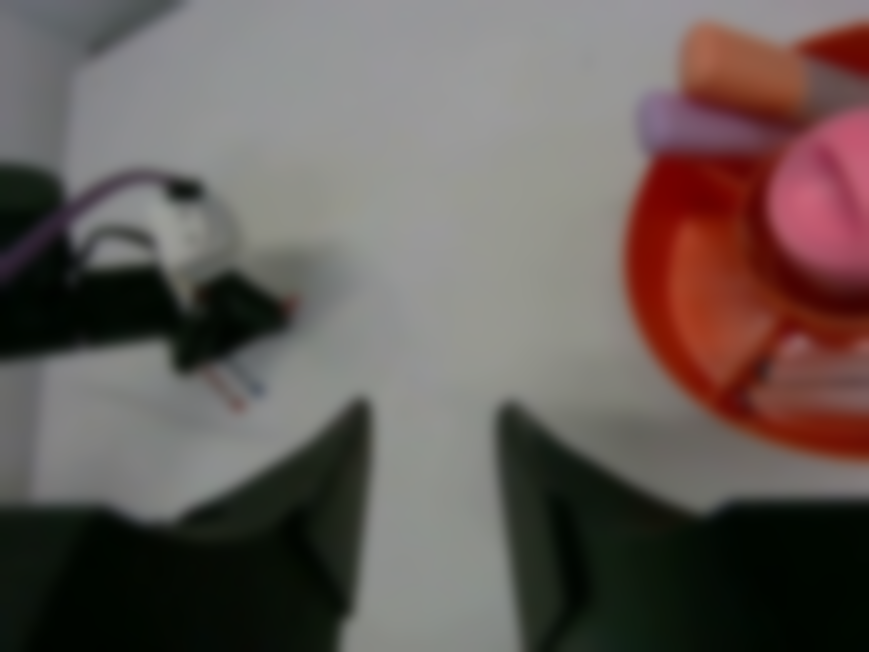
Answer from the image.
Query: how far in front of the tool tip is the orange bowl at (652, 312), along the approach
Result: 8.1cm
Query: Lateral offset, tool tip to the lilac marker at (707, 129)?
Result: Right by 9.8cm
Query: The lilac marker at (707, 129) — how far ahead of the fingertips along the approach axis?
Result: 9.7cm
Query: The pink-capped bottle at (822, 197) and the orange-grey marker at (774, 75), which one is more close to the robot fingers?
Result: The pink-capped bottle
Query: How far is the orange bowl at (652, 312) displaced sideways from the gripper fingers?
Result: Right by 9.7cm
